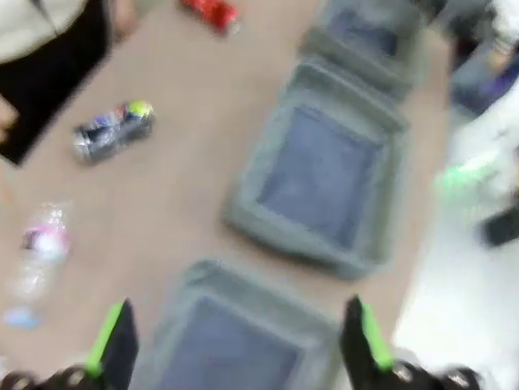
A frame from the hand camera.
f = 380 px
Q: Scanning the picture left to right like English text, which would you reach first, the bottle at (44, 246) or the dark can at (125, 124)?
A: the bottle
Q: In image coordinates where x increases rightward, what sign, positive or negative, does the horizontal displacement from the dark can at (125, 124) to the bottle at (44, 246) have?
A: negative
